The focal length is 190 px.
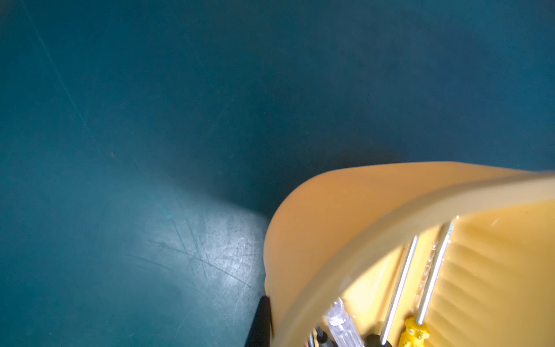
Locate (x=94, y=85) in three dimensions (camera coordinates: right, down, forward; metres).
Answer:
(-0.091, -0.042, 0.096)

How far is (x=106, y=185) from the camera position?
110mm

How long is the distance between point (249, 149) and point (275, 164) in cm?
1.8

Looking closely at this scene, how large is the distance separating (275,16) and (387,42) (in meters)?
0.066

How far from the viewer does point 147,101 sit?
0.334 feet

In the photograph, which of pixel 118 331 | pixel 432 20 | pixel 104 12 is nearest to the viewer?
pixel 104 12

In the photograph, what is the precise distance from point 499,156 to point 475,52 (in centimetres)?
7.7

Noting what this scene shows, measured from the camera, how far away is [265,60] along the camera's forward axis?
0.345 ft

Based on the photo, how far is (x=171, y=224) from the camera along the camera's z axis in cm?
12.2

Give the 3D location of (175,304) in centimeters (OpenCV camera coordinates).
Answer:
(-7.2, 8.6, 13.8)

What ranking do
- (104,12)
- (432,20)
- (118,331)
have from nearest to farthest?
1. (104,12)
2. (432,20)
3. (118,331)

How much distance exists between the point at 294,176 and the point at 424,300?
141mm

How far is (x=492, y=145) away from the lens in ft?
0.465

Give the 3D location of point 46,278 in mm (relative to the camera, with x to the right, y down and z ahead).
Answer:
(-141, 59, 119)

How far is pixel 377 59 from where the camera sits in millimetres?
113

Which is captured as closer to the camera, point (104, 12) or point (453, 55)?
point (104, 12)

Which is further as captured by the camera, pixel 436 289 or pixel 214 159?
pixel 436 289

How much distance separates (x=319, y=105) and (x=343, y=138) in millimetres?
25

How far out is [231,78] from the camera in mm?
105

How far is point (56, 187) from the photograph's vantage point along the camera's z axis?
106 mm

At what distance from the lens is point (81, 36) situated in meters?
0.091

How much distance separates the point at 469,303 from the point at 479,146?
0.102m
